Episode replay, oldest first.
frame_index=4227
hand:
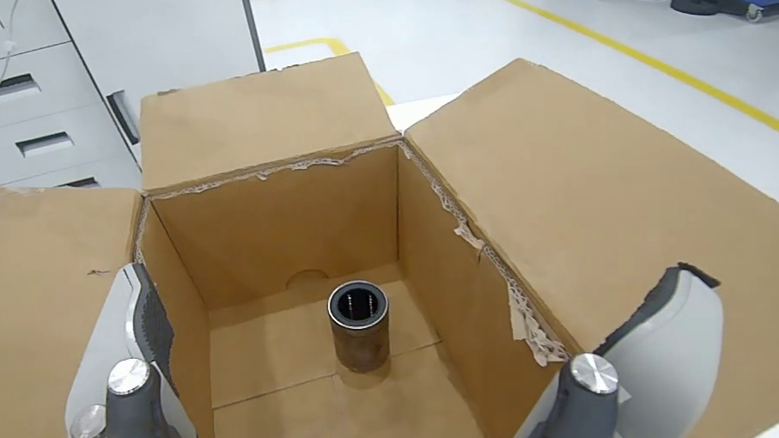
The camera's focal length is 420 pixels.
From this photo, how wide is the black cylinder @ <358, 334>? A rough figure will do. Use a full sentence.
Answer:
The estimated width of the black cylinder @ <358, 334> is 48 mm.
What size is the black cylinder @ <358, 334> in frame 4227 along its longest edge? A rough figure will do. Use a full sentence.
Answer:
Physically, the black cylinder @ <358, 334> in frame 4227 is about 81 mm in length.
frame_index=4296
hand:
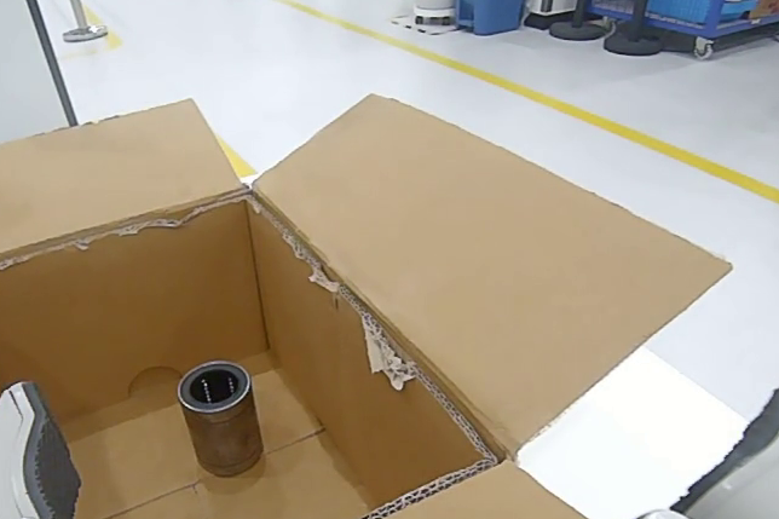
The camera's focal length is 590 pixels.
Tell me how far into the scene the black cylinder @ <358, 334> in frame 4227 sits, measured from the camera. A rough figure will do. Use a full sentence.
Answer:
The black cylinder @ <358, 334> in frame 4227 has a depth from the camera of 339 mm.
